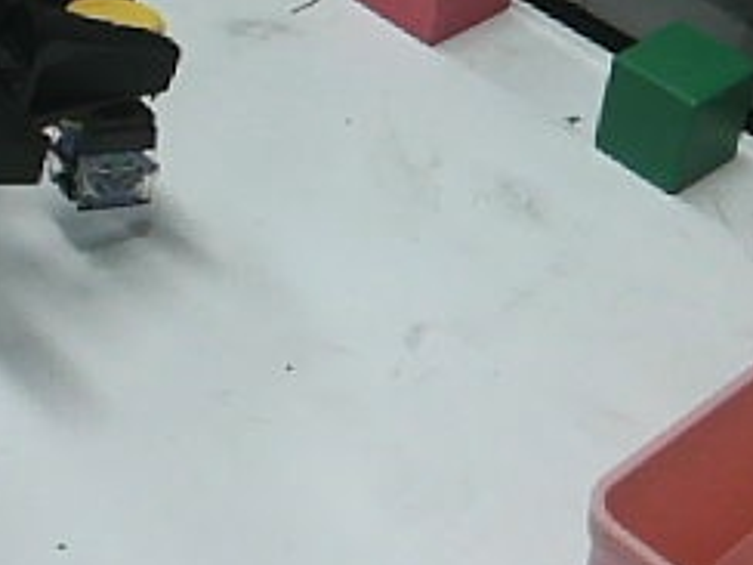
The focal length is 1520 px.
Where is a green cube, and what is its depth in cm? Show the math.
Position in the image: (683, 84)
Edges: (640, 174), (708, 38)
Size in pixels = √((708 − 640)² + (174 − 38)²) = 152 px
True size ≈ 6.5 cm
Depth = focal length × true size / size in pixels = 1520 × 6.5 / 152 = 65.0 cm
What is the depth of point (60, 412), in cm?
57.0
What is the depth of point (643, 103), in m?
0.672
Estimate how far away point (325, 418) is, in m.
0.581
